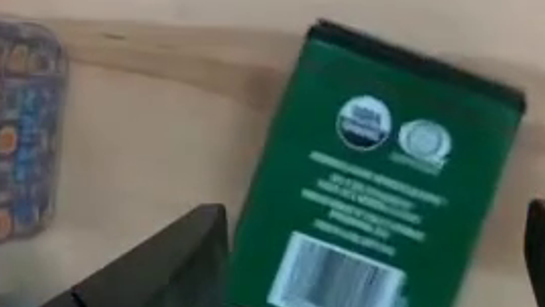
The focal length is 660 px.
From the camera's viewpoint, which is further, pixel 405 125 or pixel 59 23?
pixel 59 23

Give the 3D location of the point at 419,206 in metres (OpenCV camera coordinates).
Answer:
(0.036, 0.013, 0.161)

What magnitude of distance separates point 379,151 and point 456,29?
0.06 m

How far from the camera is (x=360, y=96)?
16.2cm

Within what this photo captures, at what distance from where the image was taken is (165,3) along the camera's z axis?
0.21m

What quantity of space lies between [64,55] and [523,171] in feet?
0.47

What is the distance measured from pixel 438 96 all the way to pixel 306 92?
3.2 centimetres

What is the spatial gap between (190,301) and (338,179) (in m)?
0.08

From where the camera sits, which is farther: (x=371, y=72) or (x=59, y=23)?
(x=59, y=23)

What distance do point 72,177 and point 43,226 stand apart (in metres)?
0.02

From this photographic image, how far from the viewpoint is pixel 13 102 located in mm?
181

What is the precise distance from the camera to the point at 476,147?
6.22 inches

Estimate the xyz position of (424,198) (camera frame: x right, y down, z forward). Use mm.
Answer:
(37, 11, 160)

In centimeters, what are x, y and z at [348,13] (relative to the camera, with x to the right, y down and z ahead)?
(2.3, -4.2, 19.7)

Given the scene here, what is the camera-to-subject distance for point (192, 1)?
204 millimetres

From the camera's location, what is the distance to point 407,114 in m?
0.16

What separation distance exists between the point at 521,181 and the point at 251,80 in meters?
0.09

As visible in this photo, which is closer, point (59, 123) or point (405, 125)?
point (405, 125)

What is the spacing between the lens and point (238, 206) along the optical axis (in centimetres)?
20.3

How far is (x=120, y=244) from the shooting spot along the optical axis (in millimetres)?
209

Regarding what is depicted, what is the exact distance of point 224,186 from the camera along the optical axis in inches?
8.01
